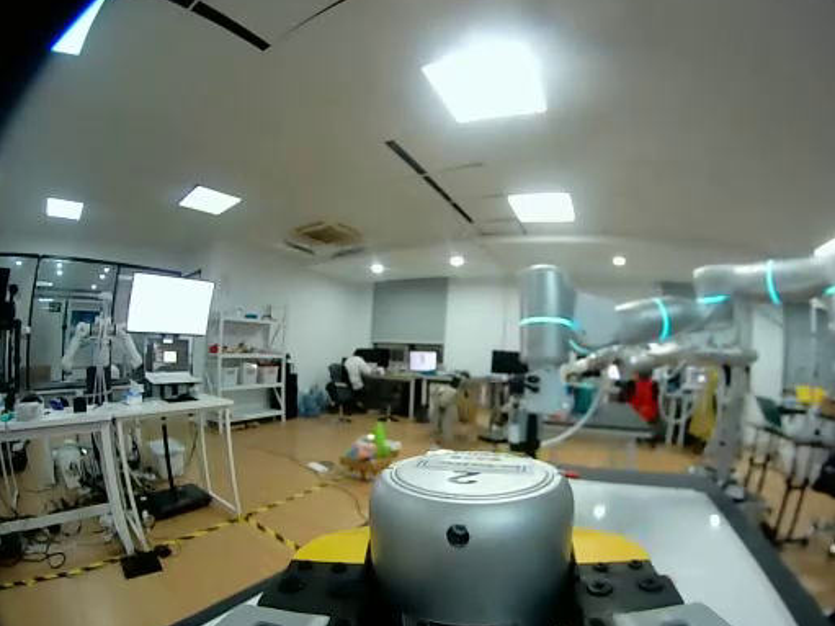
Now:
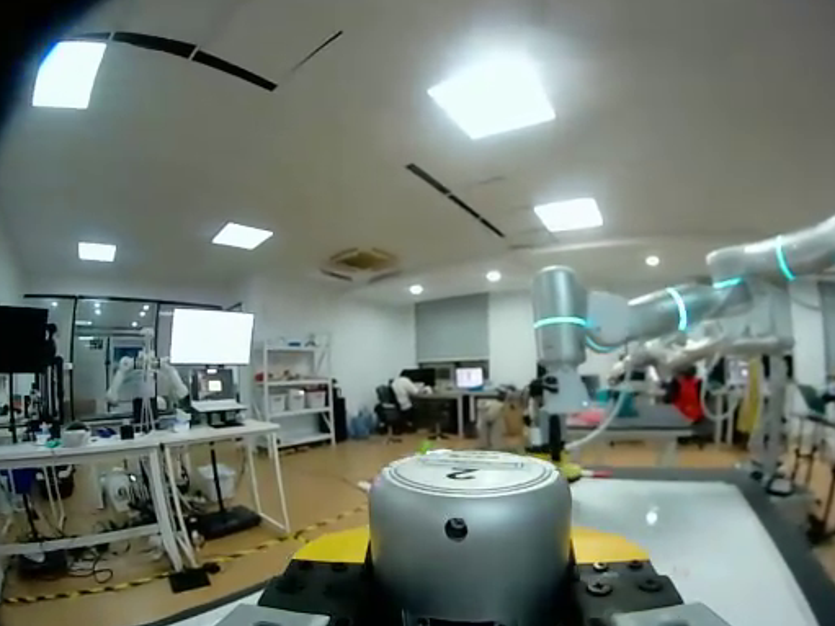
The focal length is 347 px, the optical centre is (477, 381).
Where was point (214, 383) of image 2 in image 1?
[170, 353]
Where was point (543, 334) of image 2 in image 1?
[529, 332]
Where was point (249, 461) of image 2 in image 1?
[200, 437]
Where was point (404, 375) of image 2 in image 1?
[358, 354]
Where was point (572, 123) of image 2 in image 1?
[562, 119]
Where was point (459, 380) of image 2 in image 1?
[413, 362]
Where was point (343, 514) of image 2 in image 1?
[294, 496]
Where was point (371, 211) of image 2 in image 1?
[343, 185]
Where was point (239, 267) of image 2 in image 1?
[203, 232]
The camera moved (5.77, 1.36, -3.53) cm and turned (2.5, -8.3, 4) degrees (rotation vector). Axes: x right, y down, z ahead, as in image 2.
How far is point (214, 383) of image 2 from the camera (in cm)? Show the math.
Match in image 1: (170, 353)
Lens distortion: too large to triangulate
Estimated depth ≈ 183.1 cm
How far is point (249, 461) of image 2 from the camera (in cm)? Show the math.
Match in image 1: (200, 437)
Lens distortion: too large to triangulate
Estimated depth ≈ 200.8 cm
